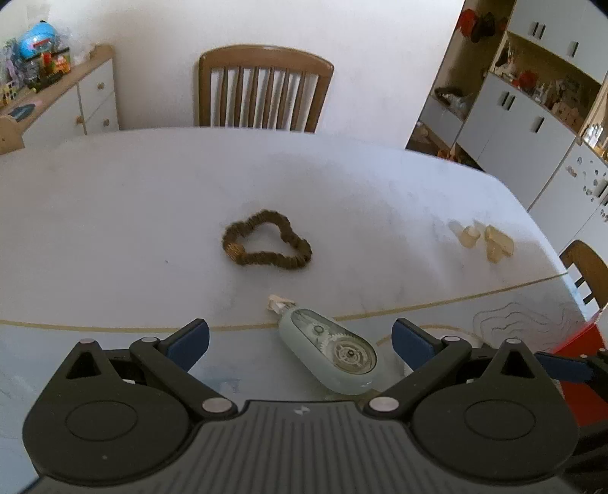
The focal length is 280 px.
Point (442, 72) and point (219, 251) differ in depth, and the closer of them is point (219, 251).
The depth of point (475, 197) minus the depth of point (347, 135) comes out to -75.2 cm.
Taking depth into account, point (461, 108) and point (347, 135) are 180.2 cm apart.
